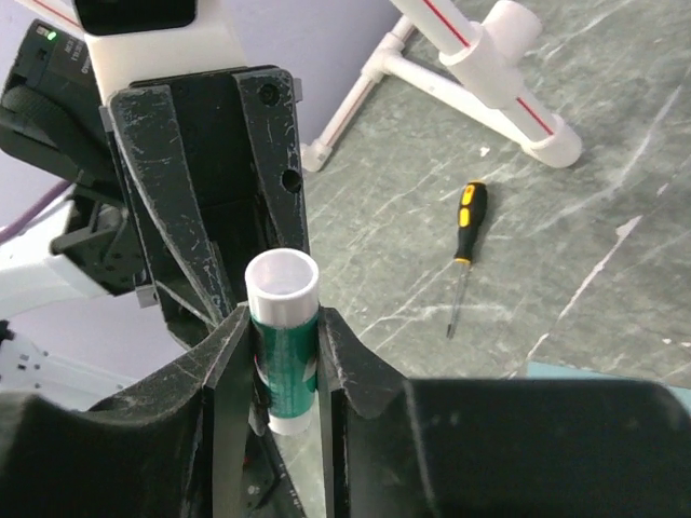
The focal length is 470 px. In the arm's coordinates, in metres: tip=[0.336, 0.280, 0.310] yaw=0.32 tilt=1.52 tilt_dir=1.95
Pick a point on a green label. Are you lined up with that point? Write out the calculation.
Green label: pixel (286, 358)
Going straight down, the gripper lands at: (645, 458)
Offset right in the image ≈ 0.003 m
Offset up in the image ≈ -0.016 m, after correcting for the viewing angle (in raw pixels, the point is above the landing spot)
Image right, in the arm's axes = (cos(yaw), sin(yaw)) = (cos(0.32), sin(0.32)) = (0.949, 0.315)
Image up, in the arm's axes = (-sin(yaw), cos(yaw)) = (-0.315, 0.949)
Move = offset right · image right + offset up · image up = 0.003 · (0.949, 0.315) + (-0.016) · (-0.315, 0.949) = (0.008, -0.014) m
New position = tip + move = (0.336, 0.280) + (0.008, -0.014) = (0.344, 0.266) m
Length of the move = √(0.008² + (-0.014)²) = 0.016 m
Lined up (within 0.02 m)? 0.016 < 0.02, so yes
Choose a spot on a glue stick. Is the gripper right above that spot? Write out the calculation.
Glue stick: pixel (283, 274)
Going straight down, the gripper lands at: (645, 458)
Offset right in the image ≈ 0.020 m, after correcting for the viewing angle (in raw pixels, the point is left of the landing spot)
Offset up in the image ≈ -0.002 m
Image right, in the arm's axes = (cos(yaw), sin(yaw)) = (cos(0.32), sin(0.32)) = (0.949, 0.315)
Image up, in the arm's axes = (-sin(yaw), cos(yaw)) = (-0.315, 0.949)
Move = offset right · image right + offset up · image up = 0.020 · (0.949, 0.315) + (-0.002) · (-0.315, 0.949) = (0.020, 0.004) m
New position = tip + move = (0.336, 0.280) + (0.020, 0.004) = (0.356, 0.284) m
Length of the move = √(0.020² + 0.004²) = 0.02040 m
Lined up (within 0.02 m)? 0.02040 ≥ 0.02, so no
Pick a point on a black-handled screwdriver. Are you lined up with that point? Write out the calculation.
Black-handled screwdriver: pixel (474, 199)
Going straight down, the gripper lands at: (645, 458)
Offset right in the image ≈ -0.051 m
Offset up in the image ≈ 0.247 m
Image right, in the arm's axes = (cos(yaw), sin(yaw)) = (cos(0.32), sin(0.32)) = (0.949, 0.315)
Image up, in the arm's axes = (-sin(yaw), cos(yaw)) = (-0.315, 0.949)
Move = offset right · image right + offset up · image up = -0.051 · (0.949, 0.315) + 0.247 · (-0.315, 0.949) = (-0.126, 0.218) m
New position = tip + move = (0.336, 0.280) + (-0.126, 0.218) = (0.210, 0.498) m
Length of the move = √((-0.126)² + 0.218²) = 0.252 m
Lined up (within 0.02 m)? 0.252 ≥ 0.02, so no
